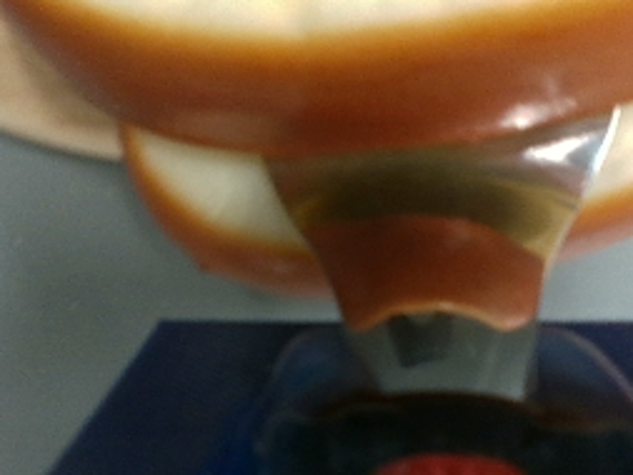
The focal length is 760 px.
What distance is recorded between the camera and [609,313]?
0.384 ft

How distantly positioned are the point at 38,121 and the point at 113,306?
3.0cm

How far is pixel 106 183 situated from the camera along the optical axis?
4.91 inches

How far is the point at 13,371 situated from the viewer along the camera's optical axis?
0.121 meters

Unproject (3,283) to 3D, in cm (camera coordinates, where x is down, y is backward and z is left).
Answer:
(0.7, -12.3, 4.9)

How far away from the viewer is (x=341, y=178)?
3.30 inches

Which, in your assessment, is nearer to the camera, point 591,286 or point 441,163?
point 441,163

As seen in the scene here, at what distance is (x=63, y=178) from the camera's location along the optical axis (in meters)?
0.125

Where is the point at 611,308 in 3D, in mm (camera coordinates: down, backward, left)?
(11, -117, -46)

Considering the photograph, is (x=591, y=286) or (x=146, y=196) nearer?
(x=146, y=196)

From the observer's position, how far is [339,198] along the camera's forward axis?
84 mm

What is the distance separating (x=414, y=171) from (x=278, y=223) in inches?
0.66

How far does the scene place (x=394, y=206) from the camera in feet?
0.269

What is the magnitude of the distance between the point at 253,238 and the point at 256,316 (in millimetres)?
33

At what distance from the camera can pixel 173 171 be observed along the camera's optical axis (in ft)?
0.294

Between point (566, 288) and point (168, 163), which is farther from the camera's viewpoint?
point (566, 288)

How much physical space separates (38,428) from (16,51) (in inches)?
2.21

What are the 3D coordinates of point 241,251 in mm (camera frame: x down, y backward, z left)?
(2, -89, 9)

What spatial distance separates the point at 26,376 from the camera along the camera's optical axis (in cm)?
12.0
